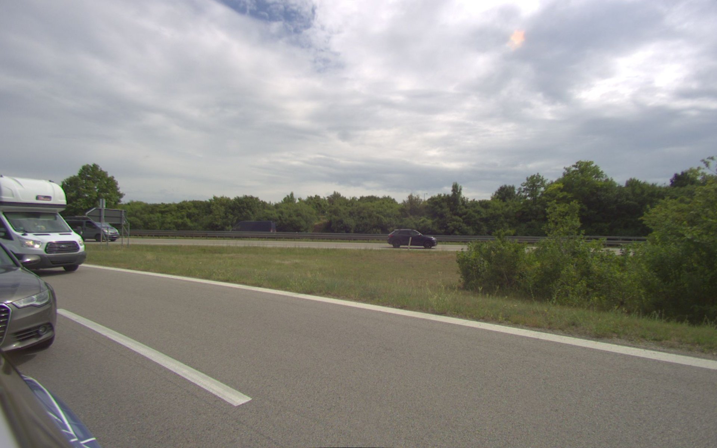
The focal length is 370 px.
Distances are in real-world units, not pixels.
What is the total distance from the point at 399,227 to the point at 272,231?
20311mm

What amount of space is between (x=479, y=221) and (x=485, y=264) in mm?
44641

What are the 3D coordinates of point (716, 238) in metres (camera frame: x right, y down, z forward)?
(8.77, 0.38, 8.98)

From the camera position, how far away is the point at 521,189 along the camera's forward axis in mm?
59499

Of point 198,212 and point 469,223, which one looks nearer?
point 469,223

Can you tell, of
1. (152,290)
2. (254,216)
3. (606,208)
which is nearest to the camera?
(152,290)

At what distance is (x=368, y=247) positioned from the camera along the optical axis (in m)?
31.1

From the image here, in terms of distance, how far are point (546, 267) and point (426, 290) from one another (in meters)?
4.09

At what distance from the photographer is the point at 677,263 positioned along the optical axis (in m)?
9.38

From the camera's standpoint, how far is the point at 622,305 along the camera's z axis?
10.4 m

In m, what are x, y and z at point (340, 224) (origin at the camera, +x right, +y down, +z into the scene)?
(-2.07, 0.21, 60.32)

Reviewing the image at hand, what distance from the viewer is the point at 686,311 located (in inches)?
365

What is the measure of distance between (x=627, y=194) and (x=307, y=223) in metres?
48.2

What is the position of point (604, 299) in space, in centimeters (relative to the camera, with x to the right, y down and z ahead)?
(719, 213, 1064)

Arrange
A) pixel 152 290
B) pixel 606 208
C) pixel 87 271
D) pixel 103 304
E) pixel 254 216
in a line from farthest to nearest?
pixel 254 216 → pixel 606 208 → pixel 87 271 → pixel 152 290 → pixel 103 304

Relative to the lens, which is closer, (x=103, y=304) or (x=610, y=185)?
(x=103, y=304)

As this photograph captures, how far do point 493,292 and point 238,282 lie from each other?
342 inches

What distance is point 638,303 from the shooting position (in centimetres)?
1092

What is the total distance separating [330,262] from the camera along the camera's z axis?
21704 mm

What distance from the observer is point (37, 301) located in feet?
14.2

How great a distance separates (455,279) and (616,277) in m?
7.17

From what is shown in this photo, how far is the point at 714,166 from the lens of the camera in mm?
10735
